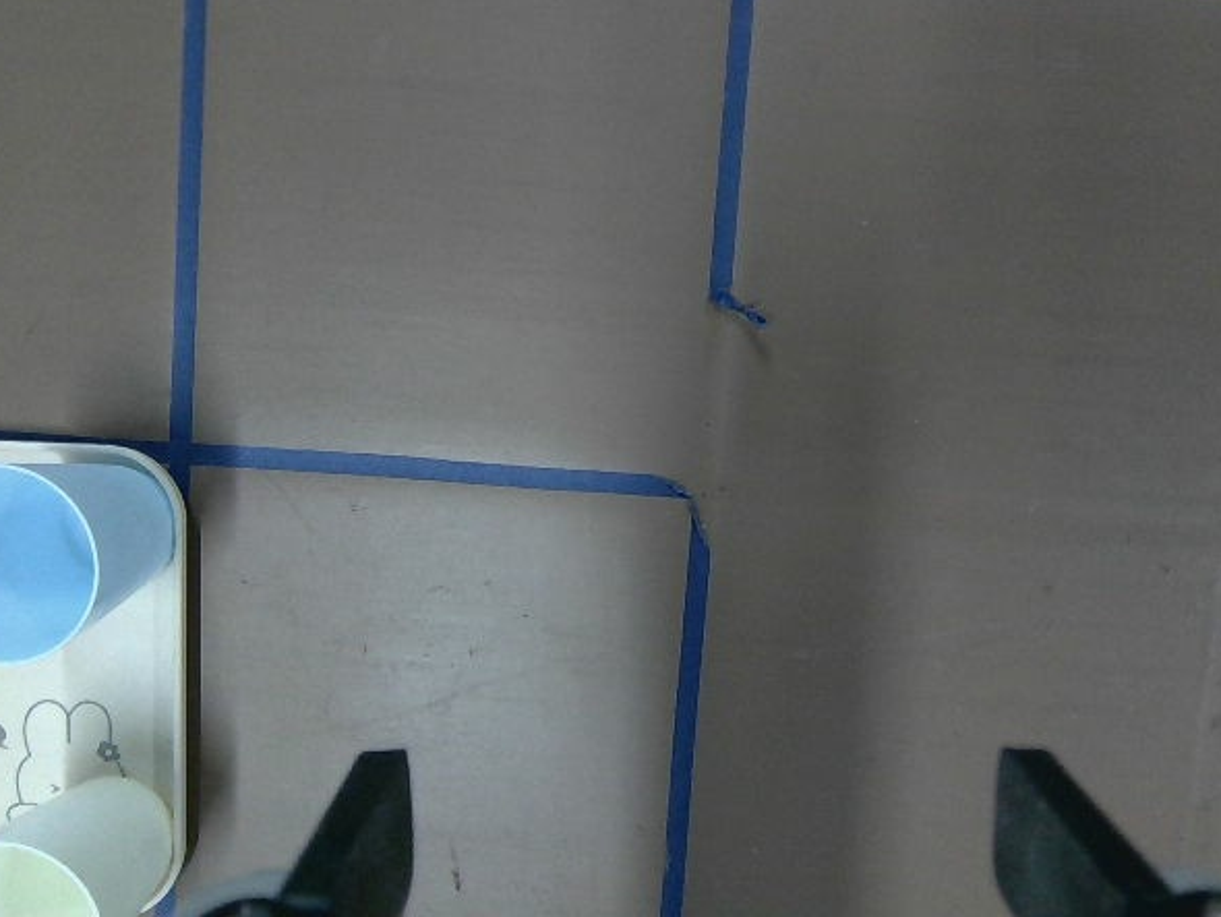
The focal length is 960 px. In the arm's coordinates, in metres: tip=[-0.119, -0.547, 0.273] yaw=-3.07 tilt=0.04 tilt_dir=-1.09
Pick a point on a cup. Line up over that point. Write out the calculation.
Cup: pixel (42, 574)
Spot straight below the gripper: (675, 507)
Offset right in the image ≈ -0.280 m
Offset up in the image ≈ -0.025 m
Image right, in the arm's axes = (cos(yaw), sin(yaw)) = (cos(-3.07), sin(-3.07)) = (-0.997, -0.072)
Image up, in the arm's axes = (-sin(yaw), cos(yaw)) = (0.072, -0.997)
Move = offset right * image right + offset up * image up = -0.280 * (-0.997, -0.072) + (-0.025) * (0.072, -0.997) = (0.277, 0.045) m
New position = tip + move = (-0.119, -0.547) + (0.277, 0.045) = (0.158, -0.502) m
Distance to move = sqrt(0.277^2 + 0.045^2) = 0.281 m
Already lined up (within 0.02 m)? 0.281 >= 0.02, so no
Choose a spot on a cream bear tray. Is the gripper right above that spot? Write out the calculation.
Cream bear tray: pixel (79, 715)
Spot straight below the gripper: (675, 507)
Offset right in the image ≈ -0.283 m
Offset up in the image ≈ -0.099 m
Image right, in the arm's axes = (cos(yaw), sin(yaw)) = (cos(-3.07), sin(-3.07)) = (-0.997, -0.072)
Image up, in the arm's axes = (-sin(yaw), cos(yaw)) = (0.072, -0.997)
Move = offset right * image right + offset up * image up = -0.283 * (-0.997, -0.072) + (-0.099) * (0.072, -0.997) = (0.275, 0.119) m
New position = tip + move = (-0.119, -0.547) + (0.275, 0.119) = (0.156, -0.428) m
Distance to move = sqrt(0.275^2 + 0.119^2) = 0.300 m
Lined up (within 0.02 m)? 0.300 >= 0.02, so no
